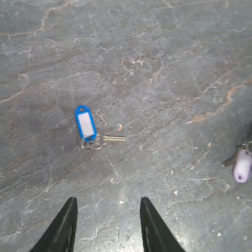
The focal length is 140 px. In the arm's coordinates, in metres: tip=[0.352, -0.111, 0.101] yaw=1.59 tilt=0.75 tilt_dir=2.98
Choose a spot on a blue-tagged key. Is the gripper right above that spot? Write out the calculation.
Blue-tagged key: pixel (86, 125)
Going straight down, the gripper lands at: (93, 188)
Error right in the picture ≈ -0.013 m
Error up in the picture ≈ 0.075 m
Picture right, in the arm's axes = (cos(yaw), sin(yaw)) = (cos(1.59), sin(1.59)) = (-0.019, 1.000)
Picture up, in the arm's axes = (-sin(yaw), cos(yaw)) = (-1.000, -0.019)
Move = error right × picture right + error up × picture up = -0.013 × (-0.019, 1.000) + 0.075 × (-1.000, -0.019) = (-0.075, -0.014) m
Target = tip + move = (0.352, -0.111) + (-0.075, -0.014) = (0.277, -0.125) m
Length of the move = √((-0.075)² + (-0.014)²) = 0.076 m
Lined up (within 0.02 m)? 0.076 ≥ 0.02, so no
